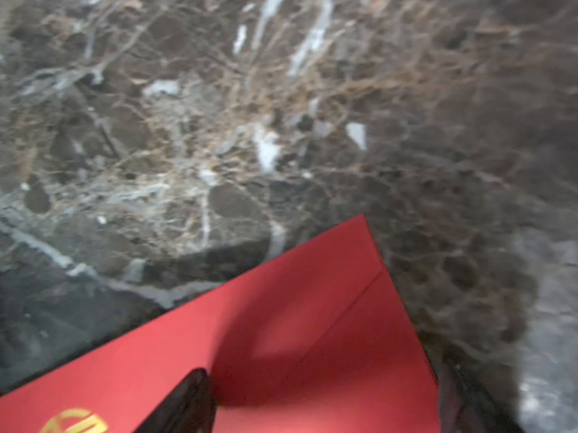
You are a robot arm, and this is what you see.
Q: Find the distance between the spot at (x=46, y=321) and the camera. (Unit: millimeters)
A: Maybe 165 millimeters.
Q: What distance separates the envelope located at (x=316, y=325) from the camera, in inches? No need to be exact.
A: Maybe 4 inches.
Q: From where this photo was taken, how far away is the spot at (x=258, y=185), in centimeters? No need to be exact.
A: It's 11 centimeters away.
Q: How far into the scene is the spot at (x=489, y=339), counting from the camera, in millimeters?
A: About 88 millimeters from the camera.
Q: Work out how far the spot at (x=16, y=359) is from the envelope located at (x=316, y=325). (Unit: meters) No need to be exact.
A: It's about 0.16 meters.
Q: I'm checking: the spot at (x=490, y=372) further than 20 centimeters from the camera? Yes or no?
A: No.
